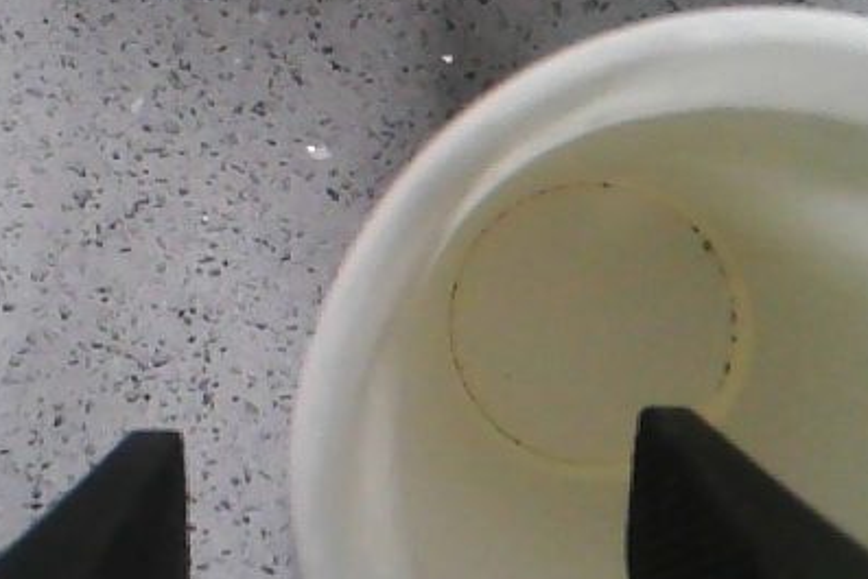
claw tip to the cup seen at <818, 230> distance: 81 millimeters
